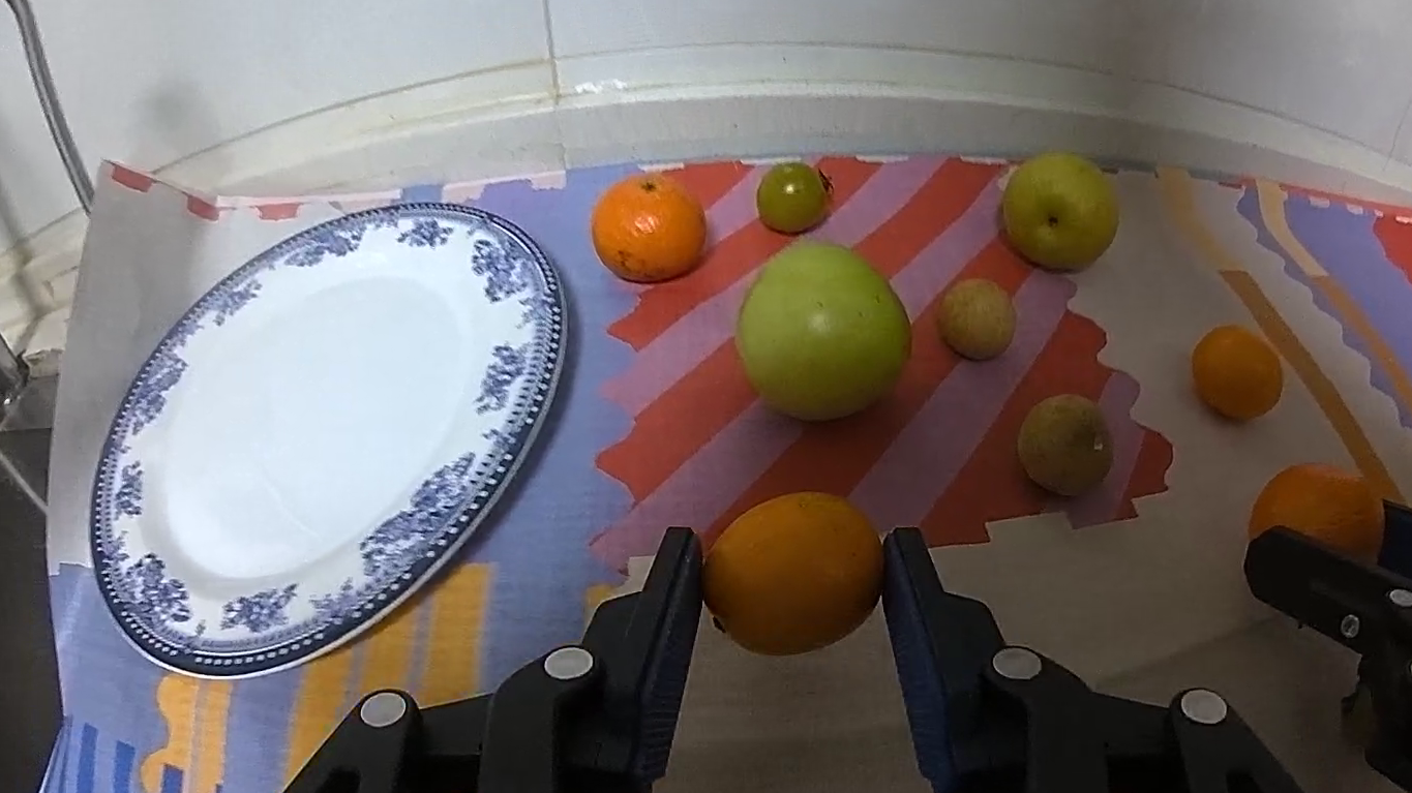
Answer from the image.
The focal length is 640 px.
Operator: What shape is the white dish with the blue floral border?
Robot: The dish looks oval.
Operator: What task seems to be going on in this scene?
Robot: Picking up fruit with a gripper
Operator: How wide is the tangerine at (650,225) from the gripper's point of view?
Robot: ~4.3 cm
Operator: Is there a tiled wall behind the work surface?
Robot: Yes, there is a white tiled wall at the back.
